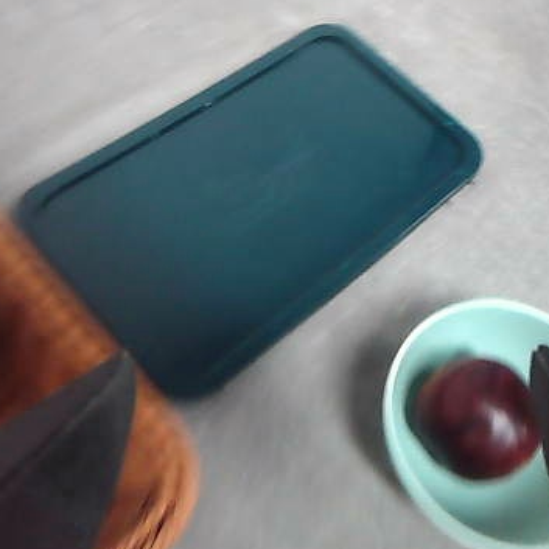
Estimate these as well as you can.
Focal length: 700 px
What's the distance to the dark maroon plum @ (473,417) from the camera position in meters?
around 0.333 metres

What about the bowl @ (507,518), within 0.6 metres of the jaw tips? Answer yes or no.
yes

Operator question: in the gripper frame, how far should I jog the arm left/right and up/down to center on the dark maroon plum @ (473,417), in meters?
0.064 metres to the right, 0.141 metres down

